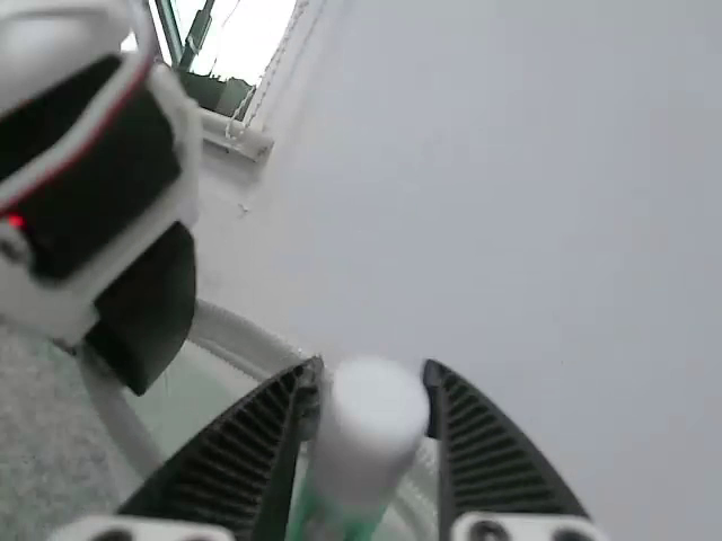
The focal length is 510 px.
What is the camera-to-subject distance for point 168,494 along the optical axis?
0.081 metres

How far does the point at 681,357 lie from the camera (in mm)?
347

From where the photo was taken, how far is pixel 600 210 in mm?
383

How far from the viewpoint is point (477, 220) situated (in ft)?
1.411

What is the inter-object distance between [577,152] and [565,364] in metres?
0.163

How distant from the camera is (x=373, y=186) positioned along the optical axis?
48.1cm

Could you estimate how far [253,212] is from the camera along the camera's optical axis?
55.2 cm

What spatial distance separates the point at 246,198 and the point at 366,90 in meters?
0.175

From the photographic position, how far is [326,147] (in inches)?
20.11

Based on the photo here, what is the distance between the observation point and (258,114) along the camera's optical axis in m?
0.556

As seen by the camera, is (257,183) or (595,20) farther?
(257,183)

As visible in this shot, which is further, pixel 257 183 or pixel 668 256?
pixel 257 183

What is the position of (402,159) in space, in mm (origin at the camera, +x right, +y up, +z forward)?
(29, 103, 469)

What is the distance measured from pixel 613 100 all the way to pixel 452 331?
21.7 centimetres

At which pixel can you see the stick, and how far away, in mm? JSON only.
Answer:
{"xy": [368, 434], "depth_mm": 108}

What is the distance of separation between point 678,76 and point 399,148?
0.222 meters

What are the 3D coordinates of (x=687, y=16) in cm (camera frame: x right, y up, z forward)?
(22.3, 18.0, 35.7)
